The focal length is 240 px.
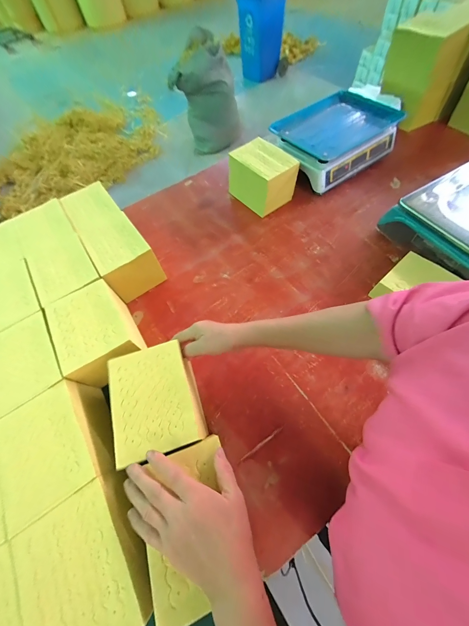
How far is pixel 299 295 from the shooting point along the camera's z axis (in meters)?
0.566

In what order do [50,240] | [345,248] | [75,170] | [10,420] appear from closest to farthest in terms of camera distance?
[10,420] → [50,240] → [345,248] → [75,170]

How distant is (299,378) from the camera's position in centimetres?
48.0

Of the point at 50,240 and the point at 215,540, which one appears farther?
the point at 50,240

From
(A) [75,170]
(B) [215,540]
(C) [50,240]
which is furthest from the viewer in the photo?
(A) [75,170]

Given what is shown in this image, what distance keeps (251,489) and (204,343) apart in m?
0.255

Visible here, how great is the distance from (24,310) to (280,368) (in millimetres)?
509

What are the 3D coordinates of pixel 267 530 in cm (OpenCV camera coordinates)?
(5.1, 33.6, 37.4)

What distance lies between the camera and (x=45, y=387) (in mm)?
387

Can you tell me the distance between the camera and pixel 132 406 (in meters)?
0.368

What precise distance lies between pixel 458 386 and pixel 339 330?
6.59 inches

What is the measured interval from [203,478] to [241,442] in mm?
129

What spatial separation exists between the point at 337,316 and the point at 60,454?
17.90 inches

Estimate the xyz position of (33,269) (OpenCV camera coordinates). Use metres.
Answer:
(-0.422, -0.091, 0.507)

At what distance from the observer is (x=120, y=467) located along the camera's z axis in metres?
0.328

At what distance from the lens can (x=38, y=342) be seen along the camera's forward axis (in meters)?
0.428

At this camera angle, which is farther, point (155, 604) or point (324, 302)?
point (324, 302)

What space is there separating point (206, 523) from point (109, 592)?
14.0 centimetres

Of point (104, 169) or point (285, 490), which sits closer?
point (285, 490)

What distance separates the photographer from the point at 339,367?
48.1 centimetres

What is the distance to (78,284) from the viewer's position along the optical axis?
0.482 m

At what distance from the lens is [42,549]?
0.299 metres

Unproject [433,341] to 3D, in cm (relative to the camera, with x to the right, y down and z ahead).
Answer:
(21.2, 3.1, 25.9)
